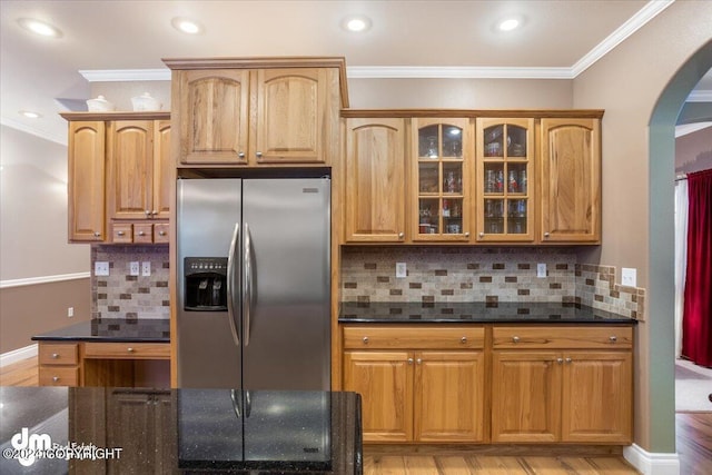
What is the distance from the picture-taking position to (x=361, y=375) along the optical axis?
2135 mm

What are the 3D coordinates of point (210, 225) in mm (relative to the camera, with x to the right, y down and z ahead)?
(-883, -74, 2076)

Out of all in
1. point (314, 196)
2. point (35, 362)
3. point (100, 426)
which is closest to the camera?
point (100, 426)

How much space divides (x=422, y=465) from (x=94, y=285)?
9.10 feet

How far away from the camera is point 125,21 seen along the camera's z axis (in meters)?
2.17

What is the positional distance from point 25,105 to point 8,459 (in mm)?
4130

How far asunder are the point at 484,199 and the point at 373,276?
39.9 inches

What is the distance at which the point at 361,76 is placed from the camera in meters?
2.73

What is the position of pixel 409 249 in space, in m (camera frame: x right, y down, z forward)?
(0.43, 0.10, 2.71)

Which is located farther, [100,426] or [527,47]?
[527,47]

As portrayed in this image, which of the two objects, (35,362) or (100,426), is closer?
(100,426)

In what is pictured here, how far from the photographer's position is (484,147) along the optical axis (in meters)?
2.47

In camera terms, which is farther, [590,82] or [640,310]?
[590,82]

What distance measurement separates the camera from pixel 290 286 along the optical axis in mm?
2055

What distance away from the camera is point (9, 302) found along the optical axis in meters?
3.88

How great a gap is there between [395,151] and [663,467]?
2538 millimetres

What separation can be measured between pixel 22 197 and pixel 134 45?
3.09m

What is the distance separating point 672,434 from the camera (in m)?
2.03

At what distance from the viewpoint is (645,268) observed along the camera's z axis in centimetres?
204

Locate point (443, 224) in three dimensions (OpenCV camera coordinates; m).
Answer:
(0.63, -0.10, 2.45)

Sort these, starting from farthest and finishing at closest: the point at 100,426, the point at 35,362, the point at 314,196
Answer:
the point at 35,362 → the point at 314,196 → the point at 100,426

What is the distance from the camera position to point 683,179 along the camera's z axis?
394 cm

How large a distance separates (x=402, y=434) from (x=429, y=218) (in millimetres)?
1426
